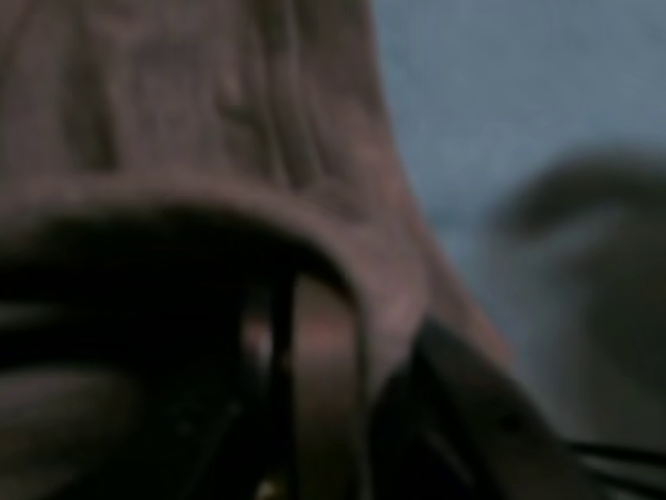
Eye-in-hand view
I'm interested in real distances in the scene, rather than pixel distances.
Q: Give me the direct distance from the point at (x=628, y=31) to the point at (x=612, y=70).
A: 11 millimeters
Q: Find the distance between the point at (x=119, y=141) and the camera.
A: 176 millimeters from the camera.
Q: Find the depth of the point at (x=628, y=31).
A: Its depth is about 199 millimeters.
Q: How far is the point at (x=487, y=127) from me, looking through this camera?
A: The point at (x=487, y=127) sits about 196 millimeters away.
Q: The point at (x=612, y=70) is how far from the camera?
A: 197 millimeters.
